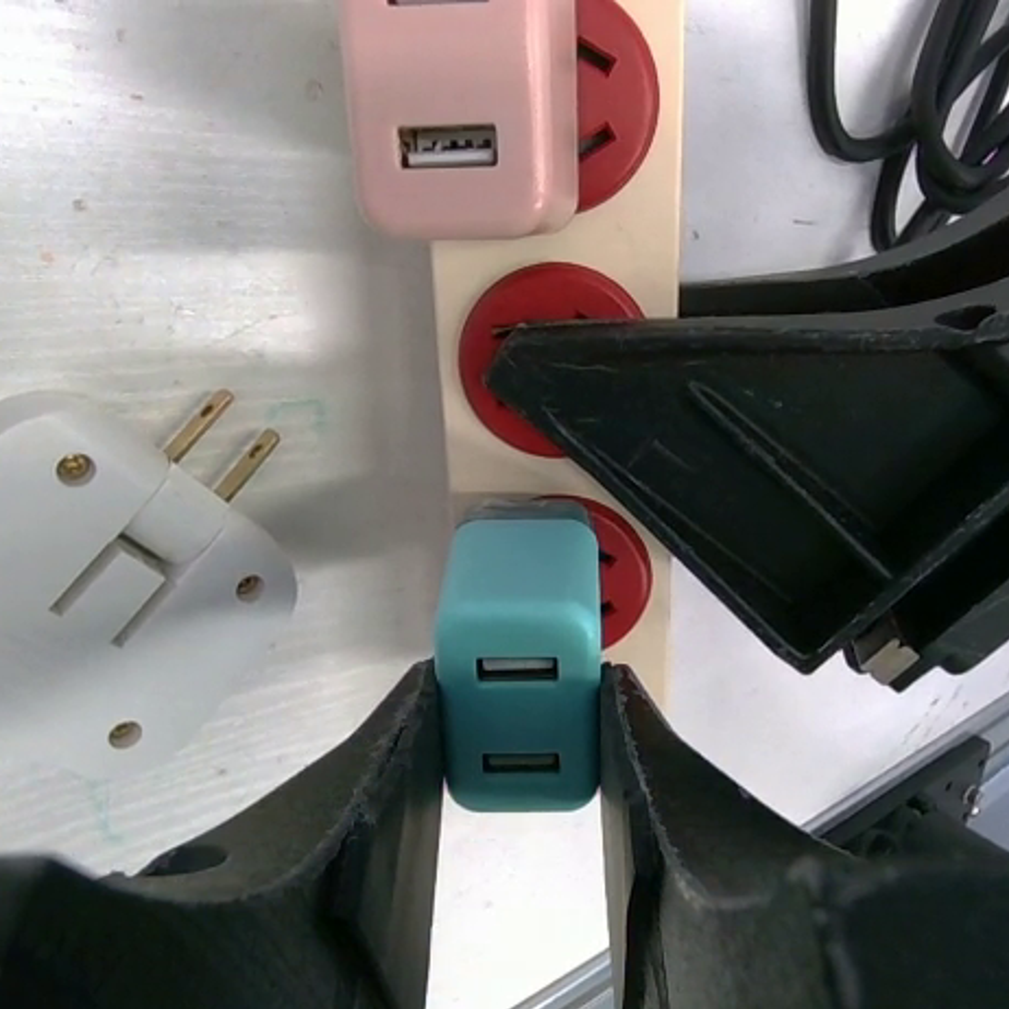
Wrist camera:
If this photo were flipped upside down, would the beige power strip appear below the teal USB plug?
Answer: yes
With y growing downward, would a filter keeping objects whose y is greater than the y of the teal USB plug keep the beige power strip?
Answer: no
